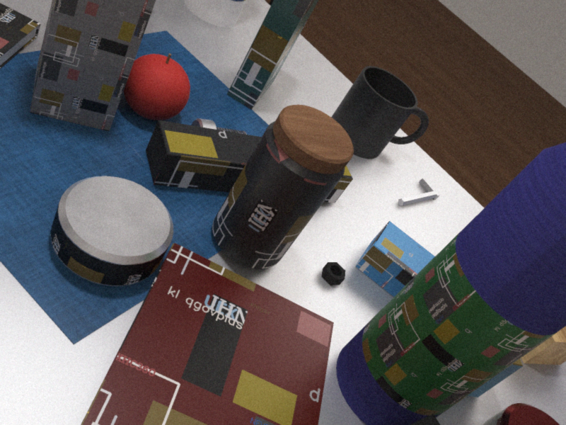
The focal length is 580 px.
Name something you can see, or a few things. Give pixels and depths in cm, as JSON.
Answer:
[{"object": "nut", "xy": [333, 273], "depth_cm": 54.8}, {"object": "hex key", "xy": [421, 197], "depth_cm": 70.1}, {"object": "jar", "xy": [281, 185], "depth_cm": 43.4}, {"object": "can", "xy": [111, 231], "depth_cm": 41.3}]

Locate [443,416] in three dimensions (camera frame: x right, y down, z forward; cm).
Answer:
(13.6, 17.3, 49.1)

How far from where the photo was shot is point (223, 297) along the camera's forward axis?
0.454 meters

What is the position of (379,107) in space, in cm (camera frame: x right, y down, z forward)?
(11.1, -12.1, 66.7)

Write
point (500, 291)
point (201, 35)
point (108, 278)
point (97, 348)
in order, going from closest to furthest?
point (500, 291) → point (97, 348) → point (108, 278) → point (201, 35)

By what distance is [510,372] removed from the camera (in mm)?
495

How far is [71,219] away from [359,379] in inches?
9.52

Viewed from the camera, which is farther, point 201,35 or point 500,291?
point 201,35

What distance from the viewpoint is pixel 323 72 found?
82.5 cm

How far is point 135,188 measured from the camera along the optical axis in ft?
1.485

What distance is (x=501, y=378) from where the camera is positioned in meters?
0.502

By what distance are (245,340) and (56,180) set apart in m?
0.199

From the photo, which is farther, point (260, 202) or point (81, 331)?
point (260, 202)

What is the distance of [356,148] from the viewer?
706 millimetres

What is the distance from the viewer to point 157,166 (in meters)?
0.510

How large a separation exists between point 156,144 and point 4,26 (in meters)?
0.187

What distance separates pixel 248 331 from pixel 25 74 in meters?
0.316

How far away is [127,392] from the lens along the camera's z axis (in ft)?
1.205
